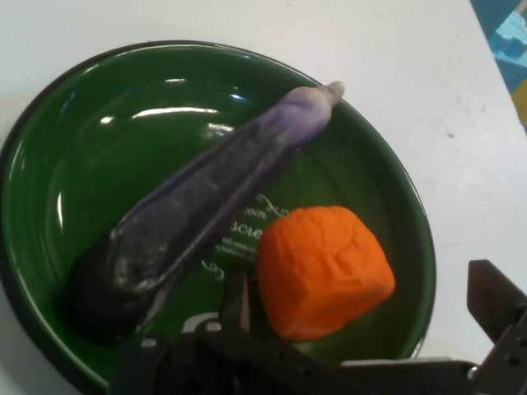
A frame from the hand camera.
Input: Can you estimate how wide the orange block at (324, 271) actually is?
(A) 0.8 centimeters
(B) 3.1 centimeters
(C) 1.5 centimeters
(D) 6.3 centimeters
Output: (D) 6.3 centimeters
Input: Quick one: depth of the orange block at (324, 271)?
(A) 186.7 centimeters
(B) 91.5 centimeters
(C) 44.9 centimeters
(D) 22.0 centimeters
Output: (D) 22.0 centimeters
